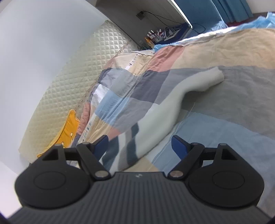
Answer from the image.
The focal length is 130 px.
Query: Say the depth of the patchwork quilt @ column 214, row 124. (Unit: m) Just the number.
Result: 0.224
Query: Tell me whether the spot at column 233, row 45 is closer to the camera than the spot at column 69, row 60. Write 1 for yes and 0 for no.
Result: 1
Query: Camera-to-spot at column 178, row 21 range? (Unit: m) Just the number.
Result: 1.079
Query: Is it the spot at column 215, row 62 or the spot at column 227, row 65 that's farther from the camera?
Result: spot at column 215, row 62
